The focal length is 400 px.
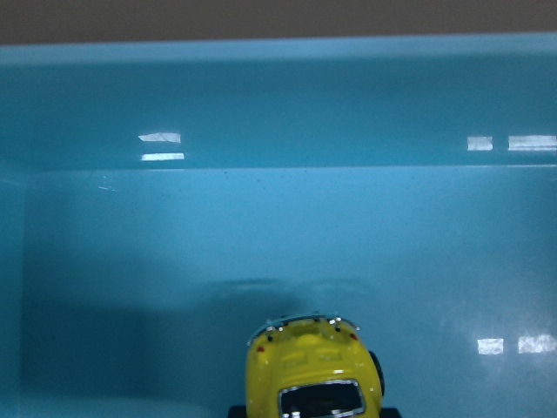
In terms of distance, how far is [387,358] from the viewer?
179 mm

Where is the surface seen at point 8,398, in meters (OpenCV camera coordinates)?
(-0.124, 0.088, 0.183)

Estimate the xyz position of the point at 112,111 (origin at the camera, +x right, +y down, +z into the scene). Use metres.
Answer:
(-0.050, -0.029, 0.121)

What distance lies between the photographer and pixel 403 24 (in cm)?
18.9

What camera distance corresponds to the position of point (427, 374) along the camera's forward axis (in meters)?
0.18

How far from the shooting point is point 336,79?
0.330 ft

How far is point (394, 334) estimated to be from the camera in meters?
0.18

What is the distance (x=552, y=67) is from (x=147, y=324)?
0.18m

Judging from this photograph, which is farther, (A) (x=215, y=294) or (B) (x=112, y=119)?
(A) (x=215, y=294)

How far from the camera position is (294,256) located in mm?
183

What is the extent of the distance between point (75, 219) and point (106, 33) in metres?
0.09

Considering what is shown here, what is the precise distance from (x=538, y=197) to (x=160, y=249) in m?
0.17

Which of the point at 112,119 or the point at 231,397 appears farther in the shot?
the point at 231,397

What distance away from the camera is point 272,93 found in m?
0.11

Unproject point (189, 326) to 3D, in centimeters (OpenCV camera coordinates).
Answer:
(-4.1, 5.4, 18.3)

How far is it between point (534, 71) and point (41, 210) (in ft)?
0.66

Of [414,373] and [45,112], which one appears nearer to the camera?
[45,112]

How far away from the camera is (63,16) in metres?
0.20

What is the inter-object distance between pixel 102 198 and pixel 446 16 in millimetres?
183

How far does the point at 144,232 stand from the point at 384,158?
114mm

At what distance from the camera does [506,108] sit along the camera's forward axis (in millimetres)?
120
